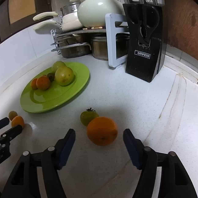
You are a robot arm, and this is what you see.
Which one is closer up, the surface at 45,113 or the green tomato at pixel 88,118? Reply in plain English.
In the comparison between the surface at 45,113 and the green tomato at pixel 88,118, the closer to the camera is the green tomato at pixel 88,118.
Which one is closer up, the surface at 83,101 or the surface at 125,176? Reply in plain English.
In the comparison between the surface at 83,101 and the surface at 125,176, the closer to the camera is the surface at 125,176.
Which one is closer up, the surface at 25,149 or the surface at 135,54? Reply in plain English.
In the comparison between the surface at 25,149 and the surface at 135,54, the closer to the camera is the surface at 25,149.
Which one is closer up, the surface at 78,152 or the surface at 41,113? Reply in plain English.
In the comparison between the surface at 78,152 and the surface at 41,113, the closer to the camera is the surface at 78,152.
